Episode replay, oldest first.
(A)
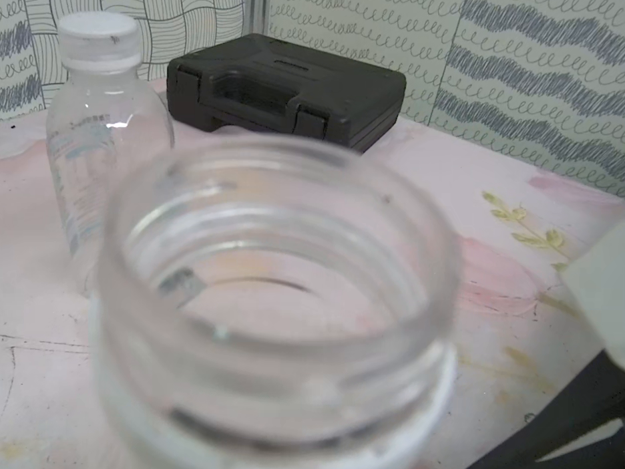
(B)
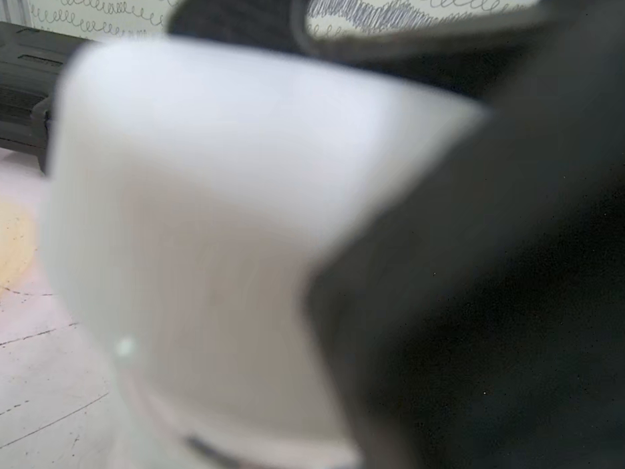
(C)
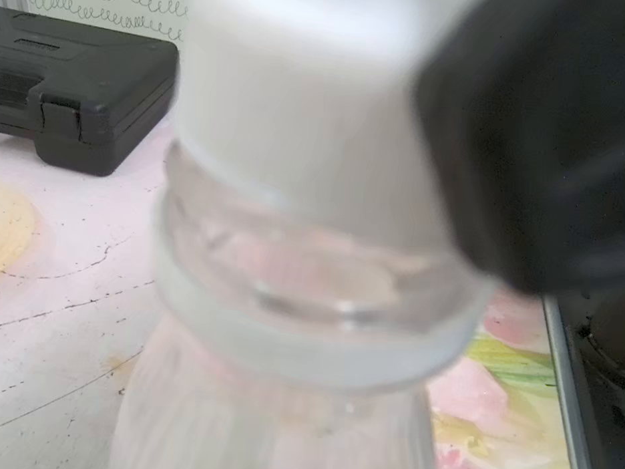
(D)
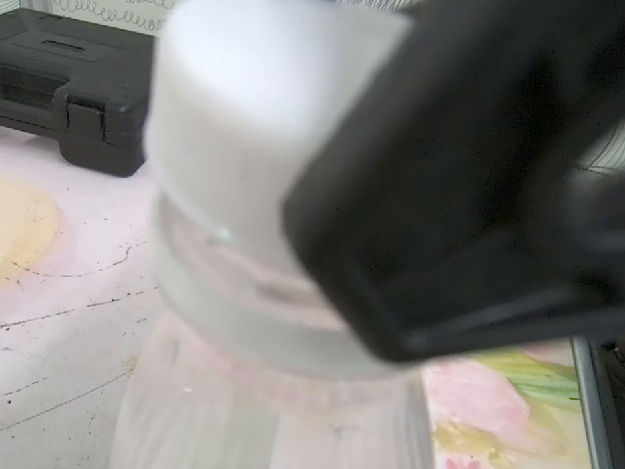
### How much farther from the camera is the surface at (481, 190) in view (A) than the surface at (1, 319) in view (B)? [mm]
249

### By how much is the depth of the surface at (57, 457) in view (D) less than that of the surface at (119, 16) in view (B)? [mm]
427

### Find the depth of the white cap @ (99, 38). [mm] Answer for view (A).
213

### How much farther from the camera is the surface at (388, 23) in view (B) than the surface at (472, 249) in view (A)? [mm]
133

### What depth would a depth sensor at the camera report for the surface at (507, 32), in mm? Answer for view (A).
625

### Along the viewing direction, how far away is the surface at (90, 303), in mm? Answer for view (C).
278

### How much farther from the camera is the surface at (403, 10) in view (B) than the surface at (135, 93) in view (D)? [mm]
162

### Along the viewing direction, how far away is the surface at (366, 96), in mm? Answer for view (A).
498

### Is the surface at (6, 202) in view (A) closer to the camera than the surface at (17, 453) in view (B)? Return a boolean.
false

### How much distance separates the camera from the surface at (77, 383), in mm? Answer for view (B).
242

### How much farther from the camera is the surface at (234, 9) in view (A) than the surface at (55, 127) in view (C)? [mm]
419

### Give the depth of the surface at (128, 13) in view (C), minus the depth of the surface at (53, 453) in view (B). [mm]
417

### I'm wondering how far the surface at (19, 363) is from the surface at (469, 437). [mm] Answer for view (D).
263

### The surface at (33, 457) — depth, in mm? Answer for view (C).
197

